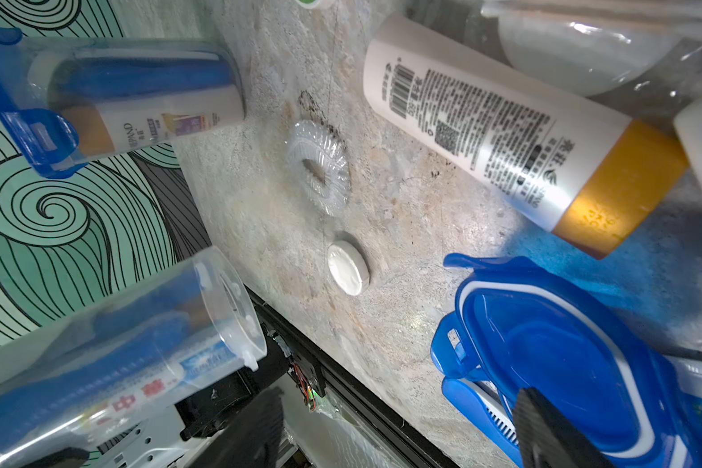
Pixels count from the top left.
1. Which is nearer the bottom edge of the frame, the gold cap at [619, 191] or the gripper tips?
the gripper tips
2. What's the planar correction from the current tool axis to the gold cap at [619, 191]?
6.6 centimetres right and 5.8 centimetres up
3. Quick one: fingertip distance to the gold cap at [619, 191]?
9.1 centimetres
